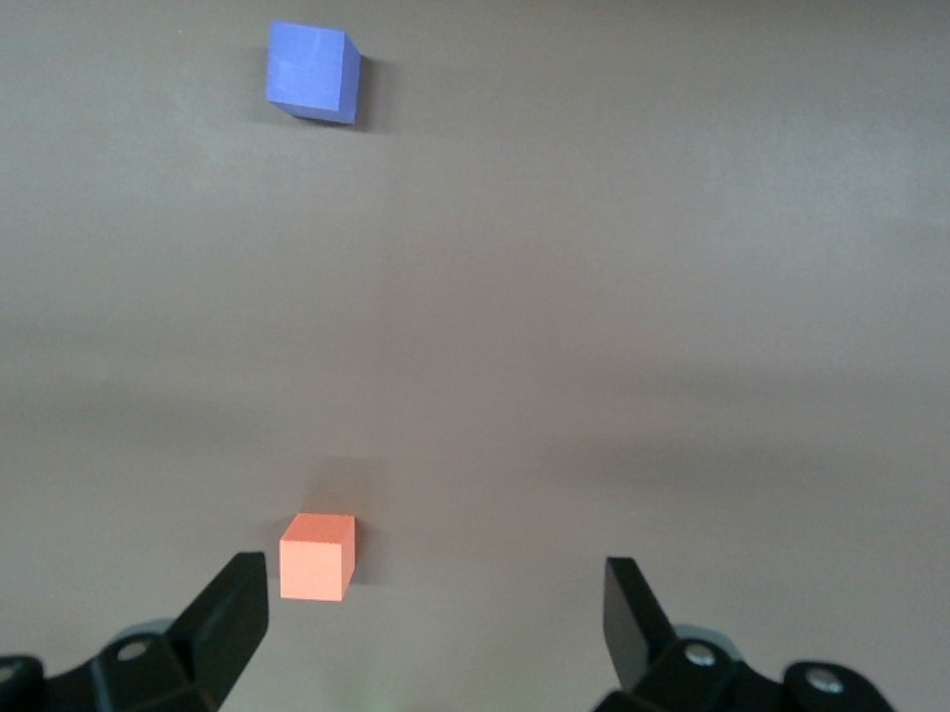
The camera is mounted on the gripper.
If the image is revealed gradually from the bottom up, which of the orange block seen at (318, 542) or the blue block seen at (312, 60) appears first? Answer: The orange block
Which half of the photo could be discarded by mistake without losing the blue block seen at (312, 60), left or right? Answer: Right
